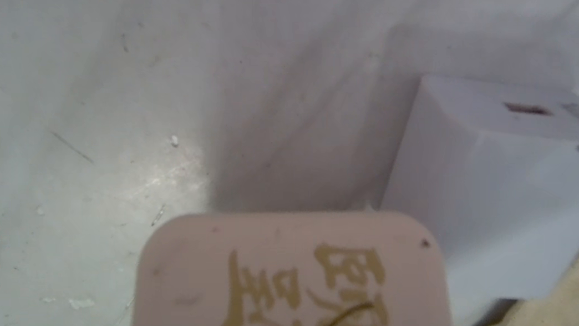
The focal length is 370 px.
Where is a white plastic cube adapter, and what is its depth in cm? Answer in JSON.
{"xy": [514, 164], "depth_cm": 8.5}
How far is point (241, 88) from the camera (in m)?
0.103
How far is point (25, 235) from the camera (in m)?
0.125
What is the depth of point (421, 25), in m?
0.096
